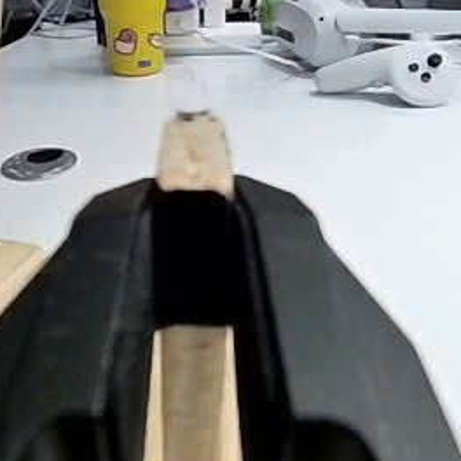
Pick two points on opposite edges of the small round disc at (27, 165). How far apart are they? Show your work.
Real span ≈ 5.2 cm
Opposite edges: (0, 169), (76, 160)
Span in the image = √((76 - 0)² + (169 - 160)²) = 77 px
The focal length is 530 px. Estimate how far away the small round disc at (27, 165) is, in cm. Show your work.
Distance from the camera = focal length · real span / span in the image = 530 · 5.2 / 77 = 35.8 cm
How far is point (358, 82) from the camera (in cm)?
46.8
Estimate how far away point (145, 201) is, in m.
0.08
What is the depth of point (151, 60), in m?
0.57
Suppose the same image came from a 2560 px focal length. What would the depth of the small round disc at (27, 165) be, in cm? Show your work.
Distance from the camera = focal length · real span / span in the image = 2560 · 5.2 / 77 = 172.9 cm
